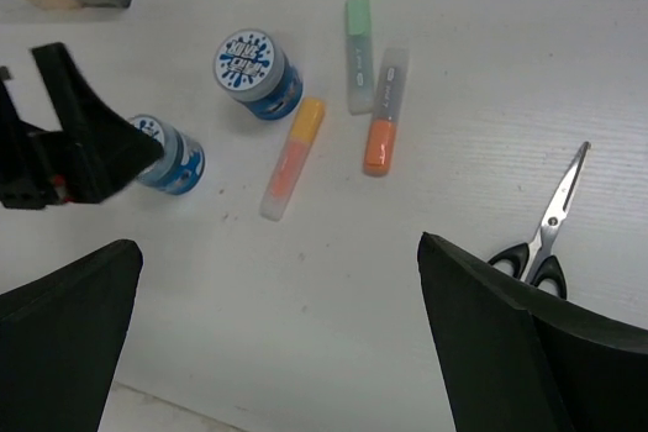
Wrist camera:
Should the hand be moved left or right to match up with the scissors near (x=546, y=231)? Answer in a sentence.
The lateral correction needed for the scissors near (x=546, y=231) is to the right.
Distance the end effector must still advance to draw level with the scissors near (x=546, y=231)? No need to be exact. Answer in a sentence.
Looking down the gripper's axis, the fingertips are behind the scissors near (x=546, y=231) by 5 in.
